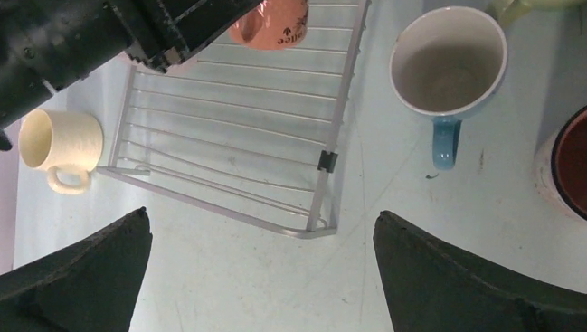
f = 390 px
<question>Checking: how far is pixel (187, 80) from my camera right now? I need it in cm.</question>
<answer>53.7 cm.</answer>
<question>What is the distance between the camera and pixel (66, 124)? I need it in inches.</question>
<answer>22.0 in.</answer>
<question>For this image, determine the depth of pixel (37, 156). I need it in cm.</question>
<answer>57.3 cm.</answer>
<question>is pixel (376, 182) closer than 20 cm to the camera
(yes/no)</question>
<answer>No.</answer>
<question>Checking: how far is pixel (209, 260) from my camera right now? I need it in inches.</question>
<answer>19.9 in.</answer>
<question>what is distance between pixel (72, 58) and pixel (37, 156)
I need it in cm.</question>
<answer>45.9 cm.</answer>
